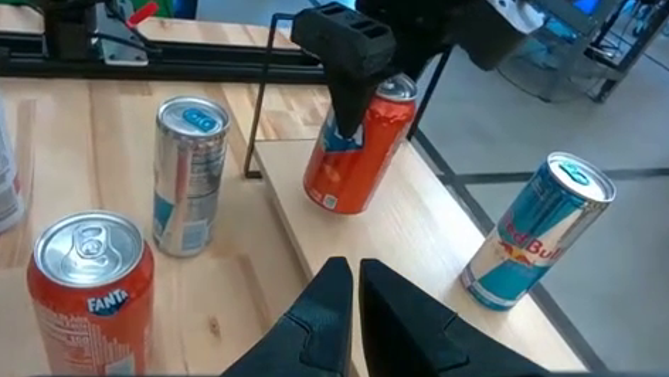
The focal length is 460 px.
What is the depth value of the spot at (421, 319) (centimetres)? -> 7.3 cm
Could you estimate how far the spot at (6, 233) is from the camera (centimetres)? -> 37.2 cm
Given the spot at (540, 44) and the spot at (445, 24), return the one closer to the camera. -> the spot at (445, 24)
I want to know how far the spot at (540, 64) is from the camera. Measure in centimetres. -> 359.7 cm
